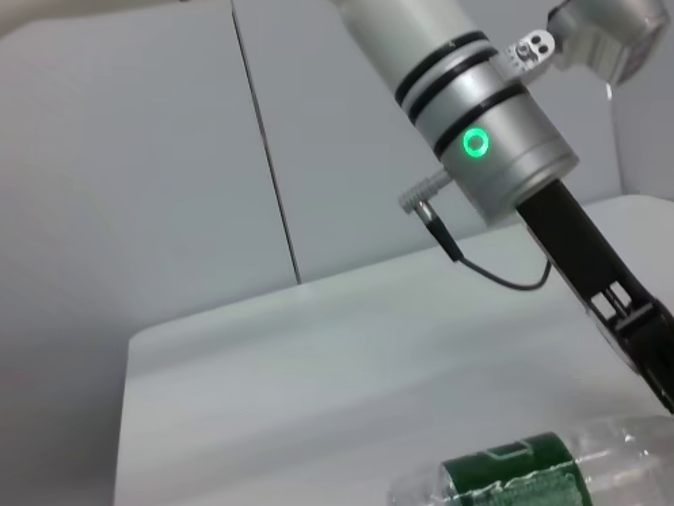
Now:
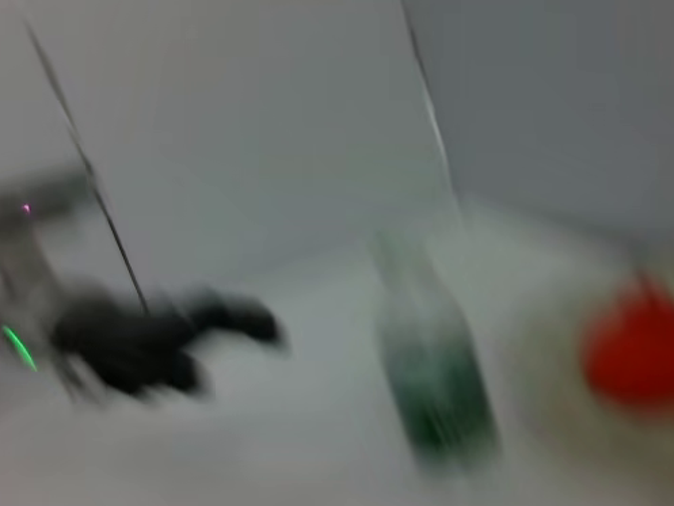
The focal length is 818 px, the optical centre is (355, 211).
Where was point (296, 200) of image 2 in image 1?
hidden
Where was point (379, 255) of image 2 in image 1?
hidden
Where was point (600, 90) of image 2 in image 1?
out of view
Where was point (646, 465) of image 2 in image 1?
out of view
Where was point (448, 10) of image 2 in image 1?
out of view
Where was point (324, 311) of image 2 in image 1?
[464, 233]
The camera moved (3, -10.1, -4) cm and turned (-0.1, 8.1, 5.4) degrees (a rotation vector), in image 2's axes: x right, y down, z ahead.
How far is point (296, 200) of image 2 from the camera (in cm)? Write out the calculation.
Same point in image 1: hidden, so can't triangulate
Depth by eye ≈ 97.6 cm
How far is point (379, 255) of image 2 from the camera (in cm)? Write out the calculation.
Same point in image 1: hidden, so can't triangulate
Depth by eye ≈ 104.0 cm
